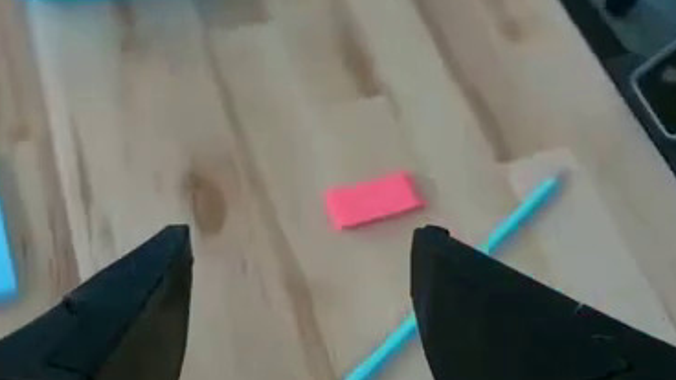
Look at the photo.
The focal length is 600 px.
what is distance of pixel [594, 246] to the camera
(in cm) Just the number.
33.0
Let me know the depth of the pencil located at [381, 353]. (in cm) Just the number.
27.6
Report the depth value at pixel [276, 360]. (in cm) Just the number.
27.0
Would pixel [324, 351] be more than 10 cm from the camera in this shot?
yep
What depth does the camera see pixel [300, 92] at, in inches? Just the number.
12.9
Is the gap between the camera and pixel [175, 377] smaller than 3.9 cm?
nope
